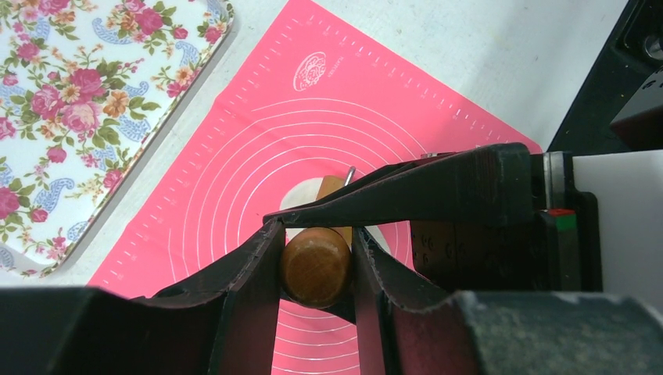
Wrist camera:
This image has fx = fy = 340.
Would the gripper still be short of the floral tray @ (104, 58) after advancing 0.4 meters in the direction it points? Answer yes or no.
No
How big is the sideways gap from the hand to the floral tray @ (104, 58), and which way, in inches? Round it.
left: 8
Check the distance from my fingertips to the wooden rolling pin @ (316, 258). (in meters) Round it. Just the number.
0.03
